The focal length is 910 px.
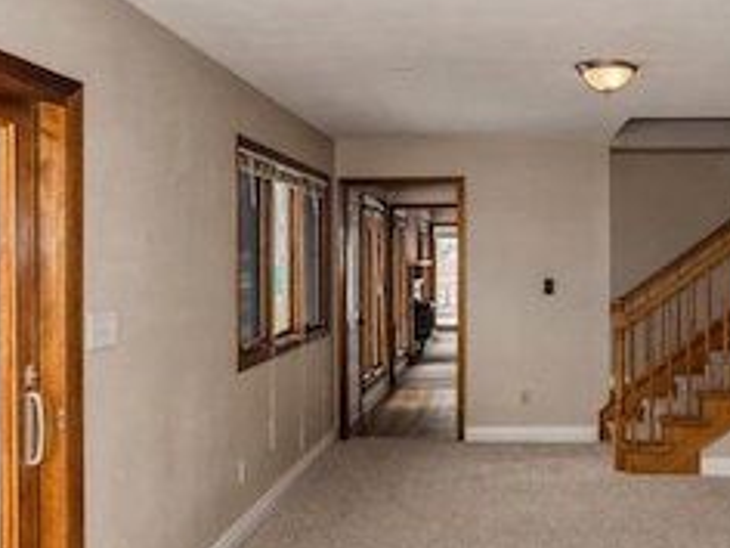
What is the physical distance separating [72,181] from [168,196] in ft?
2.87

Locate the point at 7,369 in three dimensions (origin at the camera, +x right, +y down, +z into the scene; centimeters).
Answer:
(-111, 31, 307)

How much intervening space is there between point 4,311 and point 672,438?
15.9 ft

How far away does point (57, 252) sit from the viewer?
315 centimetres

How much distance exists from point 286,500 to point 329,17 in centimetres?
327

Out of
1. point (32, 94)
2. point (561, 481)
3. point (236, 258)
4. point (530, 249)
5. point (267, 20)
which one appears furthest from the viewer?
point (530, 249)

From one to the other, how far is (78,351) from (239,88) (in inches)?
90.7

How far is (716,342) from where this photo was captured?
25.4ft

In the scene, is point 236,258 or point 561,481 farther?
point 561,481

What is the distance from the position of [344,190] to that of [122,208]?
4363 millimetres

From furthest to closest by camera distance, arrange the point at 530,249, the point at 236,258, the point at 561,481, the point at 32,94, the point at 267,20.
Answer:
1. the point at 530,249
2. the point at 561,481
3. the point at 236,258
4. the point at 267,20
5. the point at 32,94

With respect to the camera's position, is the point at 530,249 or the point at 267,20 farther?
the point at 530,249

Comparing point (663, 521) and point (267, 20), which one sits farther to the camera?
point (663, 521)

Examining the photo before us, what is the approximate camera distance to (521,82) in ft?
16.8

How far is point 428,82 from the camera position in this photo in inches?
203

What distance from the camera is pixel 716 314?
27.1 ft

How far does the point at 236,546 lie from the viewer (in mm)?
4916

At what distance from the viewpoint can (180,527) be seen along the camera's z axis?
4.17 metres

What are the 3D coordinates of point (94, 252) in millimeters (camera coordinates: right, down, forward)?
(-932, -74, 3368)

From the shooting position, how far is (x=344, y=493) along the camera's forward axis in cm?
604

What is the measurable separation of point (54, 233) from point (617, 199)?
689 centimetres

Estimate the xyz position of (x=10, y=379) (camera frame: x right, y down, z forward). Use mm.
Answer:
(-1107, 338, 3072)

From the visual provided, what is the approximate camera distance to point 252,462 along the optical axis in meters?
5.33
